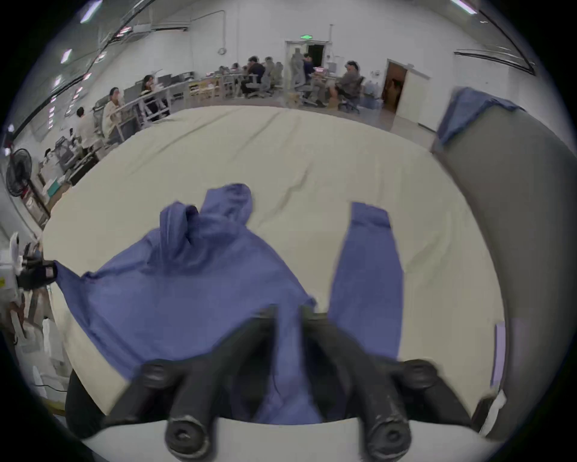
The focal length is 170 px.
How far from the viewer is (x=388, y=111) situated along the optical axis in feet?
14.980

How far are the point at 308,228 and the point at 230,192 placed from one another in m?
0.183

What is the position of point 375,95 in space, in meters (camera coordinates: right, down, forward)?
(2.815, -4.387, 3.915)

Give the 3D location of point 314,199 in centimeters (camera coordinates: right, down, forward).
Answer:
(5.5, -6.8, 35.9)

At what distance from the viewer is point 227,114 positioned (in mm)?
793

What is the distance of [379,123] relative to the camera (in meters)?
3.017

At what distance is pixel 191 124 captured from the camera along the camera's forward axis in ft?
2.292

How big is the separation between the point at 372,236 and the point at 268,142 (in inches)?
17.67

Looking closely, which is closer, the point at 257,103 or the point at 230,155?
the point at 230,155

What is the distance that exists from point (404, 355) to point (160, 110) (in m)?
2.368

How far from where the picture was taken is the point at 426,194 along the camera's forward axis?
1.395ft

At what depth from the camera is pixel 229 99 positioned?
362.3 centimetres

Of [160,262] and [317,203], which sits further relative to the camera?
[317,203]

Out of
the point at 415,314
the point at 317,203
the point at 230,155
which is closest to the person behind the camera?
the point at 415,314

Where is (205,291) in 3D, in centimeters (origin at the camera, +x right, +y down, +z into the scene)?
(-12.3, 8.9, 22.3)

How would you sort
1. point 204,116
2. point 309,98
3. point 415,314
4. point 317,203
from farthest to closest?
point 309,98 > point 204,116 > point 317,203 > point 415,314

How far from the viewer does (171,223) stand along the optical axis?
23.2cm

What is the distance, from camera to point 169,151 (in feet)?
1.651

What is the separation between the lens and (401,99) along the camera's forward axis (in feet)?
13.136

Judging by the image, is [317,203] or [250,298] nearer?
[250,298]

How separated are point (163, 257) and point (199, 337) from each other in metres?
0.142

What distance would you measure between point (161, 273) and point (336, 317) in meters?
0.282

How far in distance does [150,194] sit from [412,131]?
5601 millimetres
